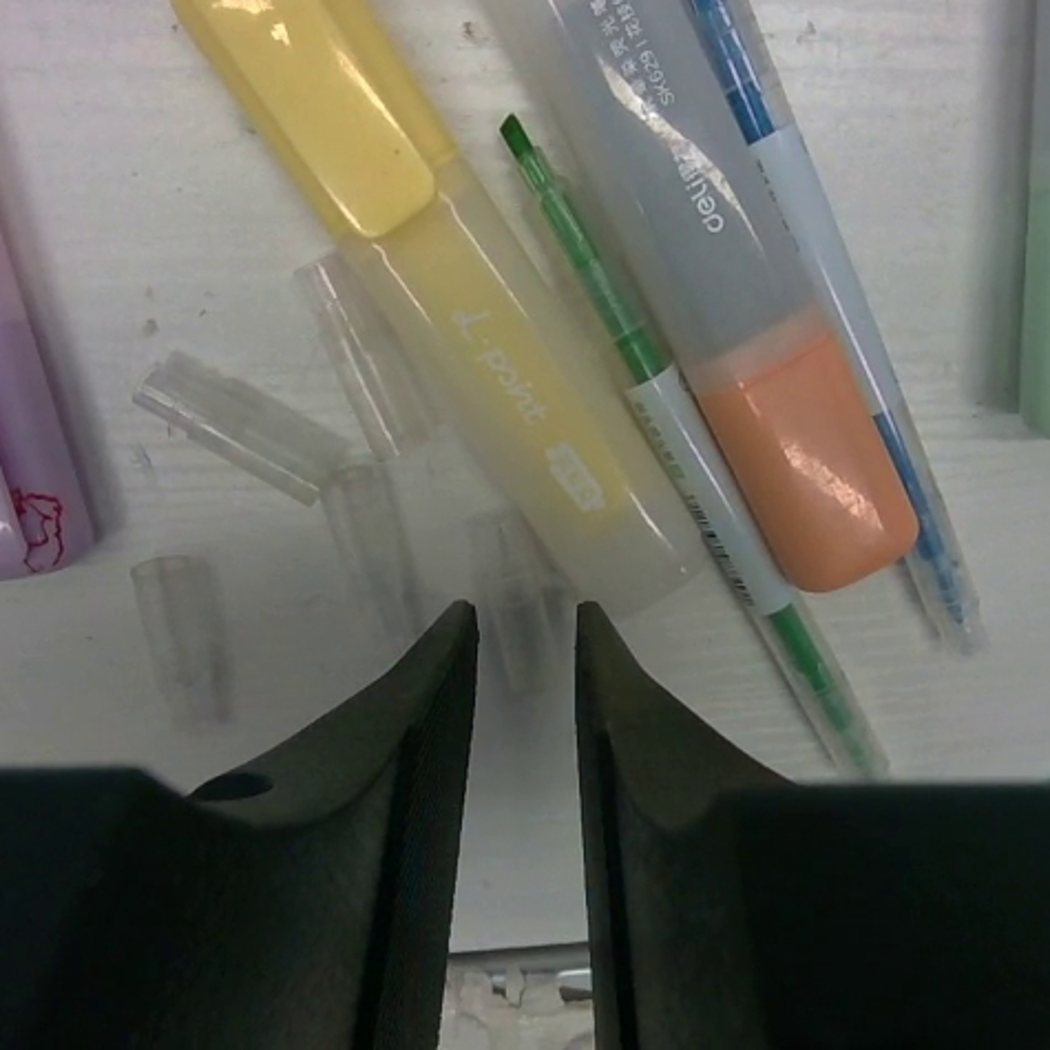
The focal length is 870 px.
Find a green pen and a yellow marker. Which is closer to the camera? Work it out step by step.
Green pen: at (668, 414), depth ≈ 14.2 cm
Yellow marker: at (310, 60), depth ≈ 11.6 cm
Comparison: 11.6 < 14.2
Closer: yellow marker
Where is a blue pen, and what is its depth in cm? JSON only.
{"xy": [728, 27], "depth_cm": 12.8}
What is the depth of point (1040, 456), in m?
0.156
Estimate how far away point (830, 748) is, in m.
0.171
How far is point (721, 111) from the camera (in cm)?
12.6
